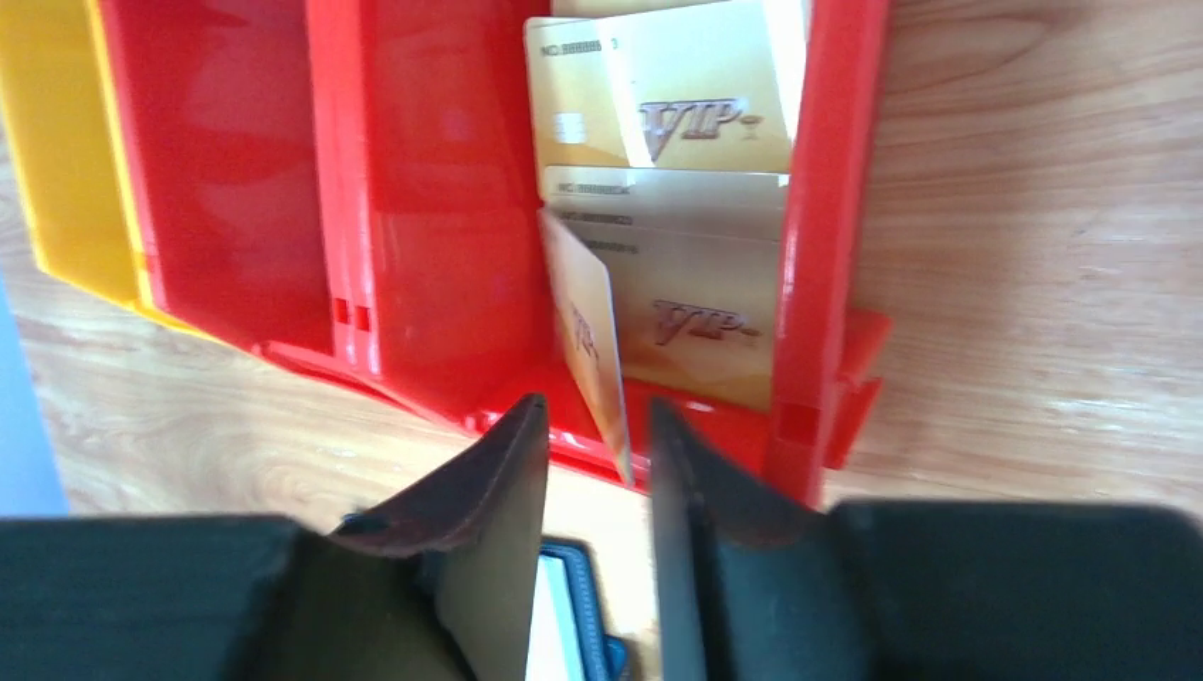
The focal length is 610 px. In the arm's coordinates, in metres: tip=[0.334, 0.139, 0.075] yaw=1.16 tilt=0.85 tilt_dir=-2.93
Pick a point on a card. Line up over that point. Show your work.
Card: pixel (578, 273)
Where the gripper would land: (603, 395)
Gap right in the picture ~ -0.009 m
Gap up in the picture ~ 0.031 m
Picture right, in the arm's axes = (cos(yaw), sin(yaw)) = (cos(1.16), sin(1.16)) = (0.399, 0.917)
Picture up, in the arm's axes = (-sin(yaw), cos(yaw)) = (-0.917, 0.399)
Move = gap right * picture right + gap up * picture up = -0.009 * (0.399, 0.917) + 0.031 * (-0.917, 0.399) = (-0.032, 0.004) m
Target = tip + move = (0.334, 0.139) + (-0.032, 0.004) = (0.302, 0.143) m
Distance to move = sqrt((-0.032)**2 + 0.004**2) = 0.032 m
Already lined up (within 0.02 m)? 0.032 >= 0.02, so no
